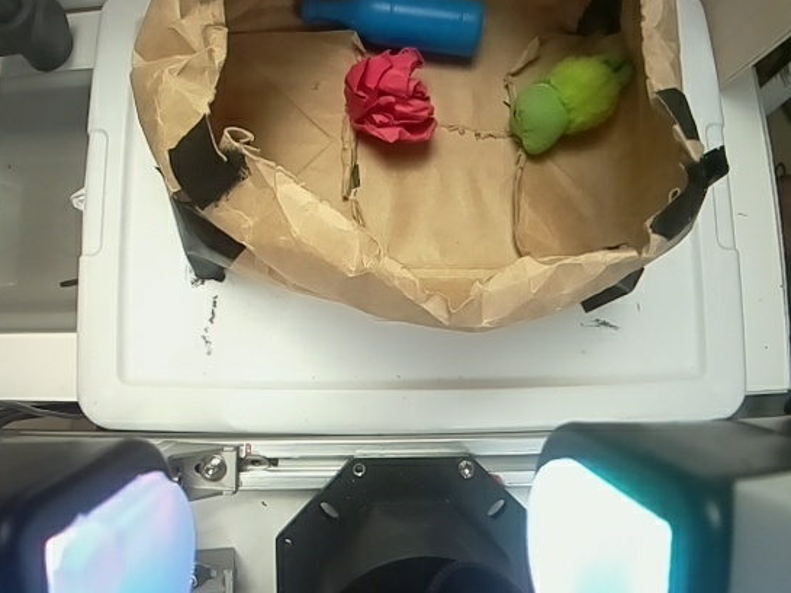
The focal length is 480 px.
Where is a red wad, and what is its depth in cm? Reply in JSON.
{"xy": [391, 96], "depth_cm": 26.3}
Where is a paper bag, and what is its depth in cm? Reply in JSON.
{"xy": [338, 255], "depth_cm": 17.3}
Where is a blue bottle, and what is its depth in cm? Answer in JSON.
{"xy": [395, 18], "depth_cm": 28.1}
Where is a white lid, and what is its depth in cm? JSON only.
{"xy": [380, 365], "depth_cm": 28.3}
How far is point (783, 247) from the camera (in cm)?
28.6
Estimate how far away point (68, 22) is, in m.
0.322
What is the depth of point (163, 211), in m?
0.296
